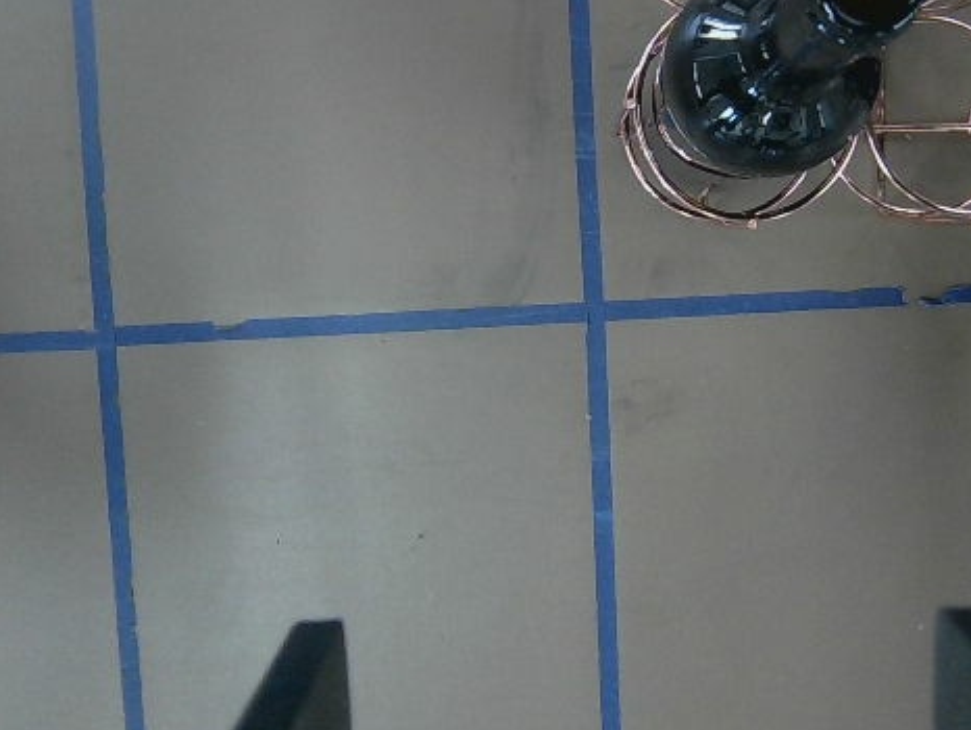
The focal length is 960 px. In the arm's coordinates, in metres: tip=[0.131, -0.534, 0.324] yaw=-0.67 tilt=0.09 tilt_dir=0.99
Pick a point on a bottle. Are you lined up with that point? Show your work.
Bottle: pixel (774, 51)
Going straight down, the gripper lands at: (595, 392)
Error right in the image ≈ 0.048 m
Error up in the image ≈ 0.122 m
Image right, in the arm's axes = (cos(yaw), sin(yaw)) = (cos(-0.67), sin(-0.67)) = (0.784, -0.621)
Image up, in the arm's axes = (-sin(yaw), cos(yaw)) = (0.621, 0.784)
Move = error right × image right + error up × image up = 0.048 × (0.784, -0.621) + 0.122 × (0.621, 0.784) = (0.113, 0.066) m
New position = tip + move = (0.131, -0.534) + (0.113, 0.066) = (0.244, -0.468) m
Distance to move = √(0.113² + 0.066²) = 0.131 m
Lined up (within 0.02 m)? 0.131 ≥ 0.02, so no
